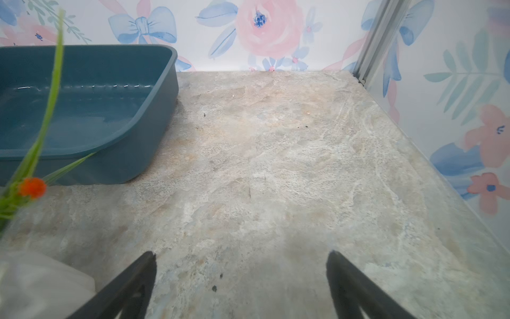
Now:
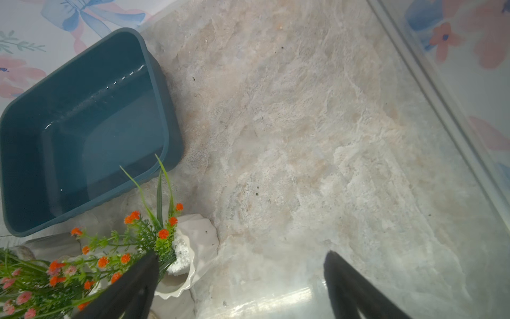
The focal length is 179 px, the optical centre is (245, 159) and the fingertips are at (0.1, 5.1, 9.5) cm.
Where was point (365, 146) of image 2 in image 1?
[416, 280]
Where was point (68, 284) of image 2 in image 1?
out of view
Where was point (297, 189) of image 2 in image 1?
[291, 313]
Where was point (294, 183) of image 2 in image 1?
[286, 297]
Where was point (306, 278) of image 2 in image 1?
out of view
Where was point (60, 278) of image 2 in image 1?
out of view
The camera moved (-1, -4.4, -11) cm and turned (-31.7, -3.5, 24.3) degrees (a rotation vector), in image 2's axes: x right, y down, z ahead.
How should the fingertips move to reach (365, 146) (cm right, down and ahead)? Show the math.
In image 1: (416, 280)
Lens distortion: small
Corrected for the turn = (416, 280) rotated by (31.7, 3.5, -24.3) degrees = (435, 96)
Parallax in x = 435 - 365 = 70 px
Pixels from centre = 435 - 245 = 190 px
Depth = (focal length * move right - pixels from centre * move ahead) / parallax = (179 * (-1) - 190 * (-11)) / 70 = (-179 - (-2090)) / 70 = 1911 / 70 = 27.3 cm
Right of the camera = (x - centre x) * depth / focal length = (365 - 245) * 27.3 / 179 = 18.3 cm
Down from the camera = (y - centre y) * depth / focal length = (146 - 159) * 27.3 / 179 = -2.0 cm
From the fingertips = (right, down, depth) - fingertips = (18.3, -2.0, 27.3) - (0.1, 5.1, 9.5) = (18.2, -7.1, 17.8) cm
Is that point where the fingertips would close? no
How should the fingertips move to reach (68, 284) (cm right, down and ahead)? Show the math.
In image 1: out of view, so can't triangulate
Depth by eye: about 21.1 cm
Right of the camera: about -20.8 cm
Down from the camera: about 13.8 cm
From the fingertips = (right, down, depth) - fingertips = (-20.8, 13.8, 21.1) - (0.1, 5.1, 9.5) = (-20.9, 8.7, 11.6) cm
Is that point where the fingertips would close? no
